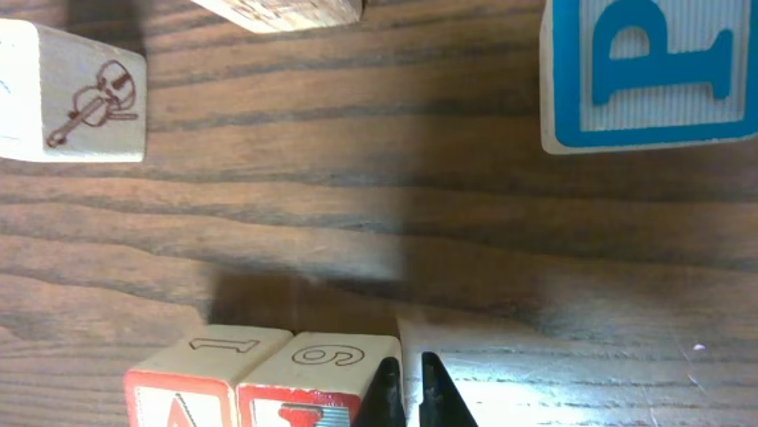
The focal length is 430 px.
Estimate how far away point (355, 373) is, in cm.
9.5
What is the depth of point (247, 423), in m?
0.09
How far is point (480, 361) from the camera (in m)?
0.11
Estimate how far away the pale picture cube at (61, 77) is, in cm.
9.7
